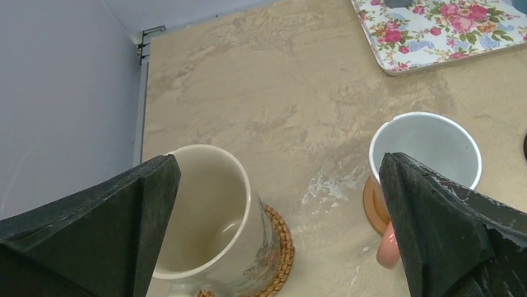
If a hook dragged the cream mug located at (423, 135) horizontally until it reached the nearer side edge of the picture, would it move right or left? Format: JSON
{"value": "right"}
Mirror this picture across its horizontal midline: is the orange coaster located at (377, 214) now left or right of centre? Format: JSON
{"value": "right"}
